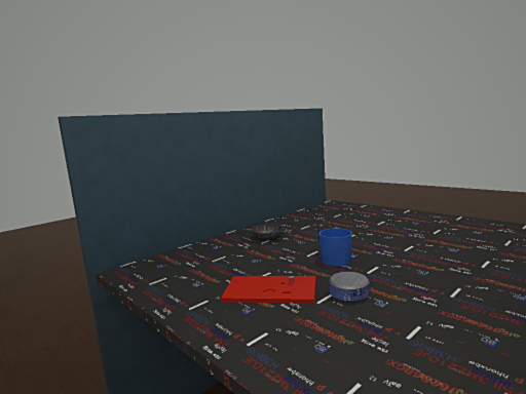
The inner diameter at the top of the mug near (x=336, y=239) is 81 mm.
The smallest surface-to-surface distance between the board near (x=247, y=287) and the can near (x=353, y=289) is 31 mm.
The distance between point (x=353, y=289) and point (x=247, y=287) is 243 mm.
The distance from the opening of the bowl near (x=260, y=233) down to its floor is 33 mm.
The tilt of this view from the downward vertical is 79 deg.
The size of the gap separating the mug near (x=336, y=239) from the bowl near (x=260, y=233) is 170 mm.
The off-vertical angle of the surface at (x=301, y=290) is 90 deg.
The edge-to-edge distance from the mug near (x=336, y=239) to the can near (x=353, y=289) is 111 mm.
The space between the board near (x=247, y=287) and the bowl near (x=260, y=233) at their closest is 274 mm.
